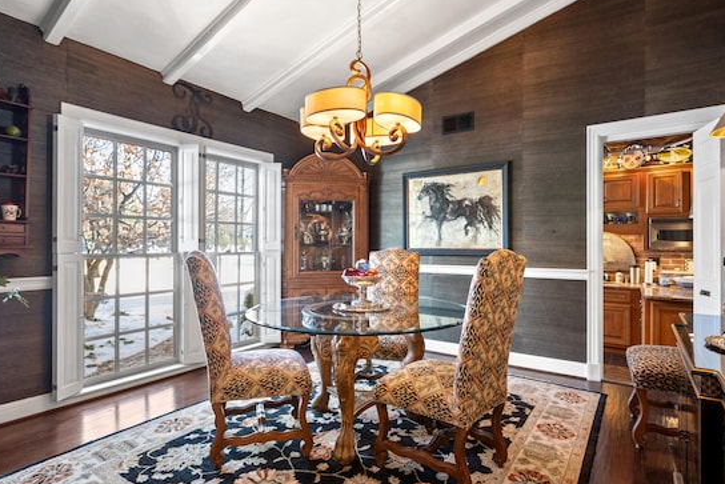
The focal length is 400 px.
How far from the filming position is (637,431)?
7.74 ft

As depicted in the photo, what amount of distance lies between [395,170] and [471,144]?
3.30ft

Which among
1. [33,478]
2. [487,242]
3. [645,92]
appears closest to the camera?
[33,478]

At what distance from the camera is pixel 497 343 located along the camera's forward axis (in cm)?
196

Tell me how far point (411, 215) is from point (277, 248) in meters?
1.61

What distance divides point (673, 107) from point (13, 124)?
499 cm

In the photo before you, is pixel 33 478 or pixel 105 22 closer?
pixel 33 478

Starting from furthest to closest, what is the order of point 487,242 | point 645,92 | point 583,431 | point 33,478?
point 487,242
point 645,92
point 583,431
point 33,478

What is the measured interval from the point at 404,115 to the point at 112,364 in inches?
126

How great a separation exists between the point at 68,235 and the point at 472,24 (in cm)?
392

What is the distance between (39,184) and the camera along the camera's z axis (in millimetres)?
2898

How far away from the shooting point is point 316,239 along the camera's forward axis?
185 inches

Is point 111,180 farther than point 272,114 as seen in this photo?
No

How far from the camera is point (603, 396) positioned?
10.4 feet

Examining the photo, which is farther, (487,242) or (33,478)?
(487,242)

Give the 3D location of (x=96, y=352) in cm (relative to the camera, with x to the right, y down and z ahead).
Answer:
(-224, 93, 338)

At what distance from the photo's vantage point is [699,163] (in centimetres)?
313

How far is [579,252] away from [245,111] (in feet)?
12.0

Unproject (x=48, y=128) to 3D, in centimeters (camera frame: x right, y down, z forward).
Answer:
(-228, -82, 294)

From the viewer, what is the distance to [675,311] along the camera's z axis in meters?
3.85

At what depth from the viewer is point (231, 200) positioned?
4327 mm

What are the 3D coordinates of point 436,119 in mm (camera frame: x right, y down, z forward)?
(854, -1411, 4614)

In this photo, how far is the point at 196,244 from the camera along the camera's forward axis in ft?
12.6
